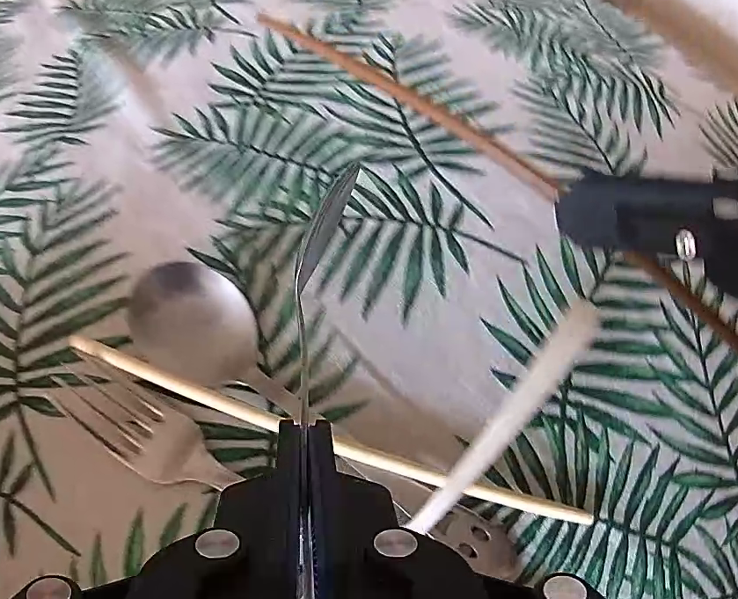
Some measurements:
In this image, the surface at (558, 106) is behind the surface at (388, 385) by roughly 90 mm.
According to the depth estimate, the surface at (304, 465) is 106 mm from the camera.
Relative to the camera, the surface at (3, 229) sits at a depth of 217 mm.
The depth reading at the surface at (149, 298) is 184 mm.
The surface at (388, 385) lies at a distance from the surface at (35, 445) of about 134 mm.
